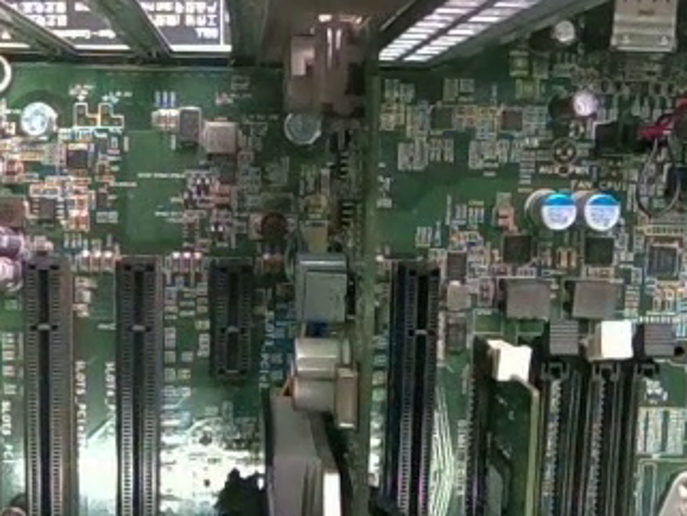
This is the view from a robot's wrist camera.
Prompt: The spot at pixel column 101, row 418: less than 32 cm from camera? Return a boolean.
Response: true

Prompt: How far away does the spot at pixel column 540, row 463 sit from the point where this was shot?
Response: The camera is 20.0 cm from the spot at pixel column 540, row 463.

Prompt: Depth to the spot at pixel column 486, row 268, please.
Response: Roughly 19.5 cm.

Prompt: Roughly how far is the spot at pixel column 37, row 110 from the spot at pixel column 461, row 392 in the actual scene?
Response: About 11.5 cm.

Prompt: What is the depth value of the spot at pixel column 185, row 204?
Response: It's roughly 18.6 cm from the lens.

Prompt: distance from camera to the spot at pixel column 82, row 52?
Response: About 17.1 cm from the camera.

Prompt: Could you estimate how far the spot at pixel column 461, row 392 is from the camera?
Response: Close to 19.8 cm.

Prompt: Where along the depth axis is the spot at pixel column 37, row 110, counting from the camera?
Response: About 17.9 cm from the camera.

